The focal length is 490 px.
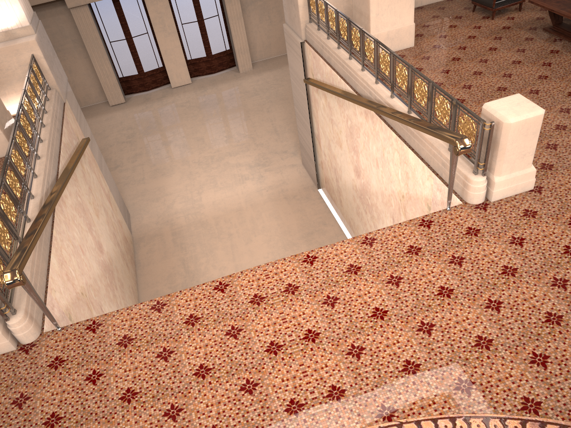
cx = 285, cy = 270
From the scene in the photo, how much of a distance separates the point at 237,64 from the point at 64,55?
16.1ft

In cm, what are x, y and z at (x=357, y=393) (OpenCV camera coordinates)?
(50, 85, 340)

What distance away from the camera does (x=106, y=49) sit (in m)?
13.9

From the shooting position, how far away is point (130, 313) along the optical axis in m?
4.26

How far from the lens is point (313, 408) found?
3.37 meters

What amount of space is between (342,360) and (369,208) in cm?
428

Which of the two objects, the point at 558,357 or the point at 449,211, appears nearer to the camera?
the point at 558,357

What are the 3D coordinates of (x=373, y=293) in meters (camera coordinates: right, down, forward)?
(0.72, 0.19, 4.03)

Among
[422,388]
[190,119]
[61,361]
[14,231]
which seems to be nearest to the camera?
[422,388]

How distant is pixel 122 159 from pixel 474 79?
8.80 metres

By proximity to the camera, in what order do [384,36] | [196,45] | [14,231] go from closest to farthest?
[14,231], [384,36], [196,45]

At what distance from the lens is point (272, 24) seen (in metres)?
14.9

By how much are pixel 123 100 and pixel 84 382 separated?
12.7 metres

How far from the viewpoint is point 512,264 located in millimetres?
4031

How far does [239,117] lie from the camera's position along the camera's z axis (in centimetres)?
1296

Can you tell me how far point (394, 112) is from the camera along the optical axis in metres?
5.15

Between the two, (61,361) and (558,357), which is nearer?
(558,357)

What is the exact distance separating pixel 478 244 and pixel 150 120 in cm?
1146

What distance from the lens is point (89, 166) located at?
26.3 feet

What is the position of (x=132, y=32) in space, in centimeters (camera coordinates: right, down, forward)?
(-430, -669, 1380)

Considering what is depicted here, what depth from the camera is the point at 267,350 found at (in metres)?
3.77

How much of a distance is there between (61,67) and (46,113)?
5.85 feet

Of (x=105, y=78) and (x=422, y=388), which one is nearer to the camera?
(x=422, y=388)
